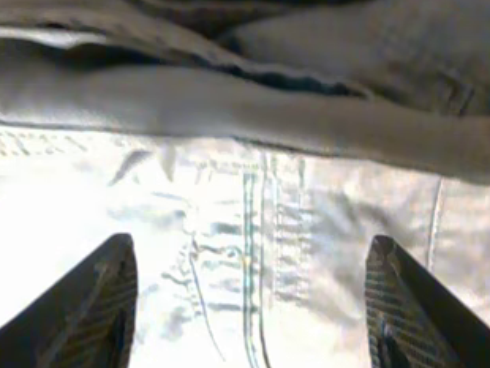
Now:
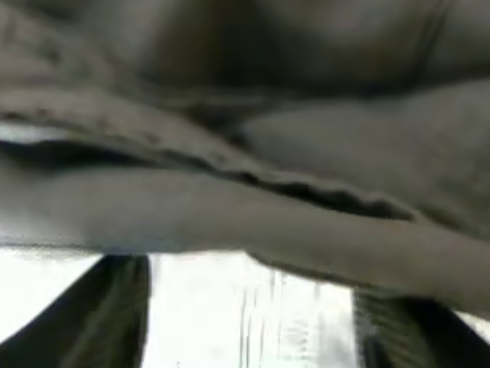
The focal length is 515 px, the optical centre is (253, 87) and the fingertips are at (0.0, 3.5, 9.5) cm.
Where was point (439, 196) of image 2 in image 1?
[389, 77]
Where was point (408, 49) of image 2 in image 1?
out of view
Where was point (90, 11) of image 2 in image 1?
out of view
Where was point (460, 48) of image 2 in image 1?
out of view
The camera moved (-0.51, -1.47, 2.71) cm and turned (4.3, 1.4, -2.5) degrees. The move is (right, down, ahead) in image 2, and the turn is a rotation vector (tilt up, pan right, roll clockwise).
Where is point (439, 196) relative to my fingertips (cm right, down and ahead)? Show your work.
In image 1: (389, 77)
Lens distortion: small
Corrected for the turn = (389, 77) rotated by (-4.3, -1.4, 2.5) degrees = (375, 121)
Shift in y = 121 - 196 = -75 px
Pixels from centre = 121 - 87 = 34 px
Depth = (focal length * move down - pixels from centre * move ahead) / shift = (515 * (-1.47) - 34 * 2.71) / (-75) = (-757.05 - 92.14) / (-75) = -849.19 / (-75) = 11.3 cm
Right of the camera = (x - centre x) * depth / focal length = (439 - 253) * 11.3 / 515 = 4.1 cm
Down from the camera = (y - centre y) * depth / focal length = (196 - 87) * 11.3 / 515 = 2.4 cm
From the fingertips = (right, down, depth) - fingertips = (4.1, 2.4, 11.3) - (0.0, 3.5, 9.5) = (4.1, -1.1, 1.8) cm
Would closing now pinch that exact spot? no
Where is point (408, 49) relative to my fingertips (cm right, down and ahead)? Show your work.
In image 1: out of view, so can't triangulate
Depth by eye: about 12.7 cm
Right of the camera = (x - centre x) * depth / focal length = (408 - 253) * 12.7 / 515 = 3.8 cm
Down from the camera = (y - centre y) * depth / focal length = (49 - 87) * 12.7 / 515 = -0.9 cm
From the fingertips = (right, down, depth) - fingertips = (3.8, -0.9, 12.7) - (0.0, 3.5, 9.5) = (3.8, -4.4, 3.2) cm
Would closing now pinch that exact spot? no
